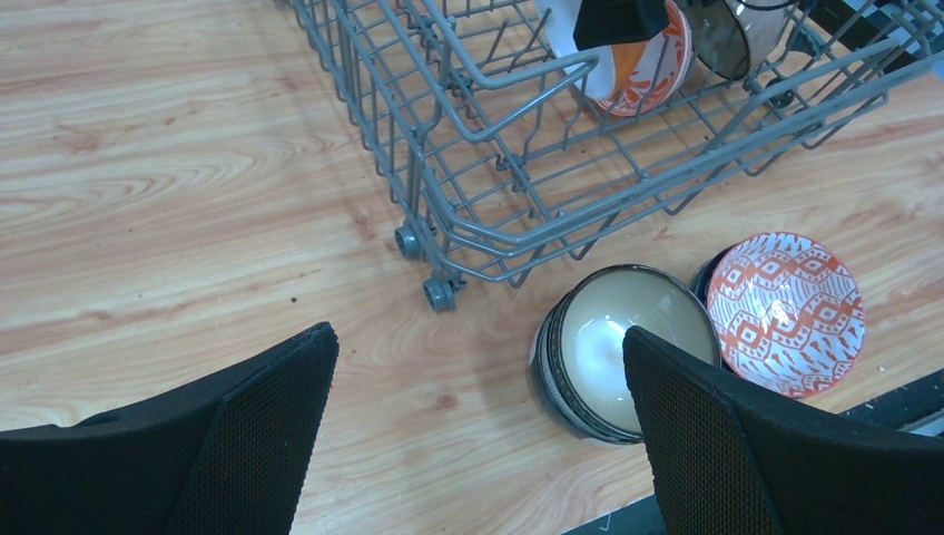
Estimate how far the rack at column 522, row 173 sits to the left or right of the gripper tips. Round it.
Right by 3 centimetres
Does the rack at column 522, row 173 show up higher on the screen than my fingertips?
Yes
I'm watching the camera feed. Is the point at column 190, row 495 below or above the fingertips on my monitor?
Below
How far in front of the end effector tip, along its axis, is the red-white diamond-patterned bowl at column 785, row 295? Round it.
15 centimetres
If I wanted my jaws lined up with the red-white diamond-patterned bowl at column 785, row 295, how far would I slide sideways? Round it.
Right by 24 centimetres
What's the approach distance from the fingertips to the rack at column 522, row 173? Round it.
27 centimetres
